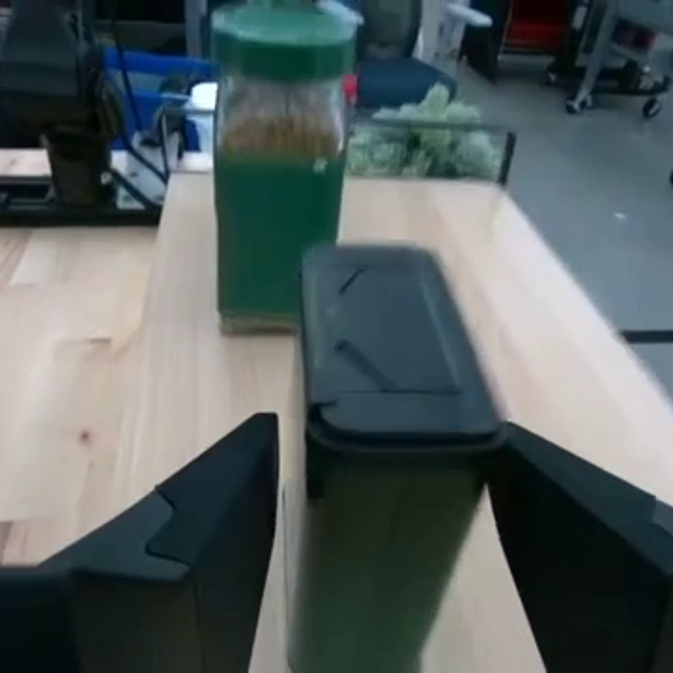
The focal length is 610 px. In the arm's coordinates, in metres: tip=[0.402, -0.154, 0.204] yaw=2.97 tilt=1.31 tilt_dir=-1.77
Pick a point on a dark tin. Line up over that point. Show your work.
Dark tin: at (393, 374)
Where the gripper would land: (388, 442)
Offset right in the picture ≈ -0.002 m
Offset up in the picture ≈ -0.002 m
Picture right, in the arm's axes = (cos(yaw), sin(yaw)) = (cos(2.97), sin(2.97)) = (-0.985, 0.171)
Picture up, in the arm's axes = (-sin(yaw), cos(yaw)) = (-0.171, -0.985)
Move = offset right × picture right + offset up × picture up = -0.002 × (-0.985, 0.171) + (-0.002) × (-0.171, -0.985) = (0.002, 0.002) m
Target = tip + move = (0.402, -0.154) + (0.002, 0.002) = (0.404, -0.152) m
Distance to move = √(0.002² + 0.002²) = 0.003 m
Already lined up (within 0.02 m)? 0.003 < 0.02, so yes
